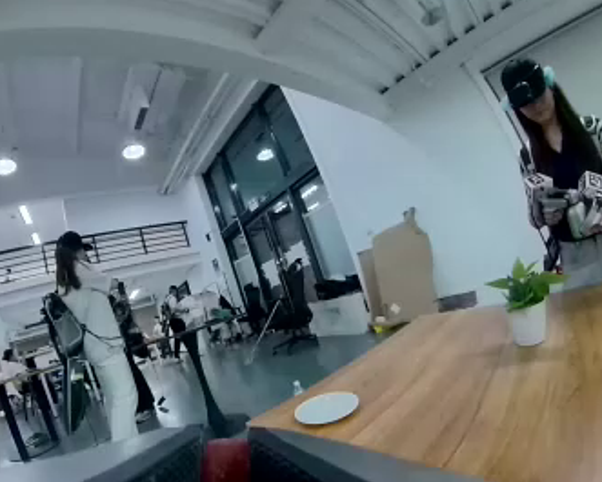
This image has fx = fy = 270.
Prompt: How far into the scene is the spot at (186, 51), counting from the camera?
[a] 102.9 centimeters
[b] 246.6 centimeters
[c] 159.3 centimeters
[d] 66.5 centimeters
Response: c

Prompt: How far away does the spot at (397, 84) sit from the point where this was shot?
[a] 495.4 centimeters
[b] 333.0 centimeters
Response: b

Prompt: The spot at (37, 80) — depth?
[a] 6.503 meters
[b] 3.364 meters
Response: b

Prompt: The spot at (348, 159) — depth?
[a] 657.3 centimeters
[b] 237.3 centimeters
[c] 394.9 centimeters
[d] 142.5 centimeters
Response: c

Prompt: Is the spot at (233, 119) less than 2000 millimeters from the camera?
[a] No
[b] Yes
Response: a

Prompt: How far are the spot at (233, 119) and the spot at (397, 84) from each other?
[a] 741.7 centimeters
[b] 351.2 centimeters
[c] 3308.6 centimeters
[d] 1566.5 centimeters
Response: b

